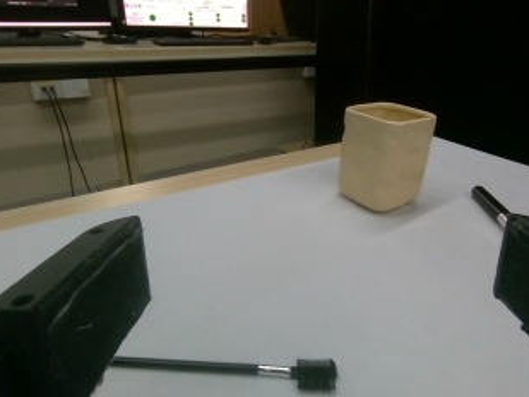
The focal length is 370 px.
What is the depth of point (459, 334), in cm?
27.1
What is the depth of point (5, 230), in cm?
36.9
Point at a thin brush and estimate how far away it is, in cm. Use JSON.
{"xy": [225, 367], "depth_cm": 23.6}
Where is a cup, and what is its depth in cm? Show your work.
Position in the image: (387, 154)
Endpoints: (341, 148), (425, 165)
Apparent size = sqrt((425 - 341)^2 + (165 - 148)^2) = 86 px
Physical size ≈ 9.7 cm
Distance = focal length * physical size / apparent size = 370 * 9.7 / 86 = 41.7 cm
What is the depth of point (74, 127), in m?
1.33
